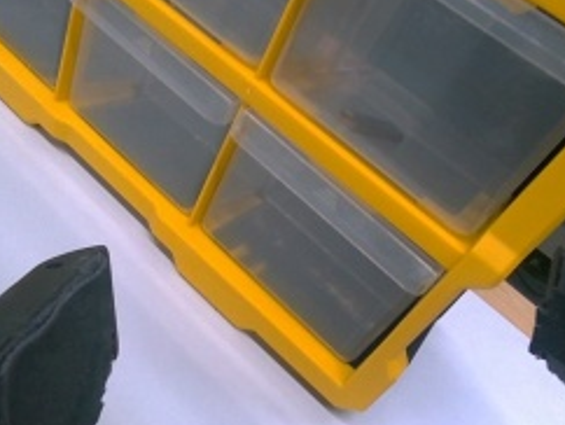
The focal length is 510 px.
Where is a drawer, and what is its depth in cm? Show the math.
Pixel: (330, 258)
Endpoints: (227, 173), (397, 319)
Size in pixels = √((397 − 227)² + (319 − 173)²) = 224 px
Physical size ≈ 11.1 cm
Depth = focal length × physical size ÷ size in pixels = 510 × 11.1 ÷ 224 = 25.3 cm
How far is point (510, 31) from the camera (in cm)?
16.5
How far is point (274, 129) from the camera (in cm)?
23.3
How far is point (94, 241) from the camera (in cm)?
28.0
